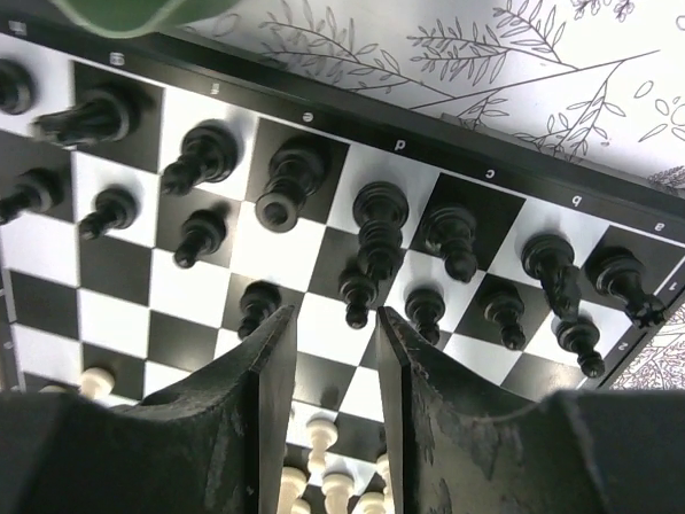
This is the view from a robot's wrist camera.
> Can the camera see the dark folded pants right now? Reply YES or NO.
NO
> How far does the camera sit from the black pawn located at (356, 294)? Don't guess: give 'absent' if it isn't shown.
0.170 meters
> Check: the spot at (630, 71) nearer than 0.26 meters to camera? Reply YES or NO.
YES
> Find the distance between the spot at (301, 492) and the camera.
0.241 meters
